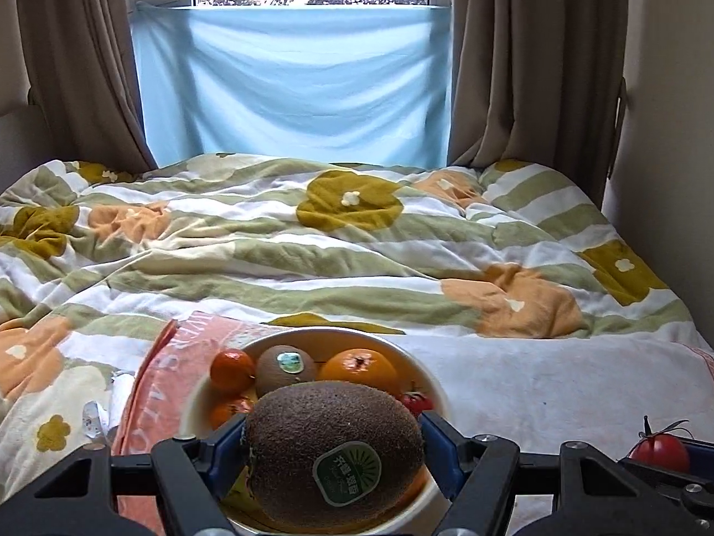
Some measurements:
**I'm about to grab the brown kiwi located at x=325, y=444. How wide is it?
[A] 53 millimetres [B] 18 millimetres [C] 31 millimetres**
[A]

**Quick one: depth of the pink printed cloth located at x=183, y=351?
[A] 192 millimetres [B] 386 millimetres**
[B]

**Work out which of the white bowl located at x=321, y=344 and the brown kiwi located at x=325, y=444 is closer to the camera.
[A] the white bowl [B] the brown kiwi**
[B]

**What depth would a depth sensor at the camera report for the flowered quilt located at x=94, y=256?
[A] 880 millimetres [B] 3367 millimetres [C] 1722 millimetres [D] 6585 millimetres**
[A]

